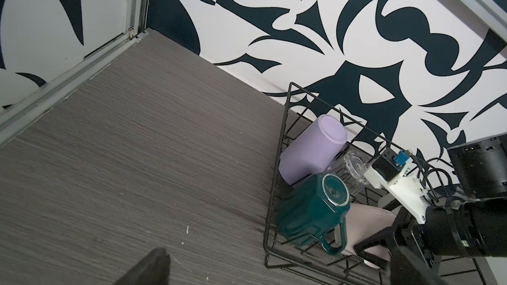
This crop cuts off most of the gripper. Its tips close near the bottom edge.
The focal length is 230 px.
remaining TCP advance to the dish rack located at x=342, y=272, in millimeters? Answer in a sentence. Counting only the direction the gripper points, the dish rack located at x=342, y=272 is ahead of the jaw tips by 202 millimeters.
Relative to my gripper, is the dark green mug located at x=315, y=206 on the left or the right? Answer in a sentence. In this image, the dark green mug located at x=315, y=206 sits on the gripper's right.
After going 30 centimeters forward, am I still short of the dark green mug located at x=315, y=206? No
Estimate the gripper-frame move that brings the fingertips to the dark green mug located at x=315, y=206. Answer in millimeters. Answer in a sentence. The gripper should go 55 millimeters to the right, 138 millimeters down and 175 millimeters forward.
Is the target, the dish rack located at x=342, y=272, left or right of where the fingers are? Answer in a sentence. Measured against the claw, the dish rack located at x=342, y=272 lies right.
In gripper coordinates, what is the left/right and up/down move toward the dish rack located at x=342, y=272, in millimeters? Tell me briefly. Shift 122 millimeters to the right and 312 millimeters down.
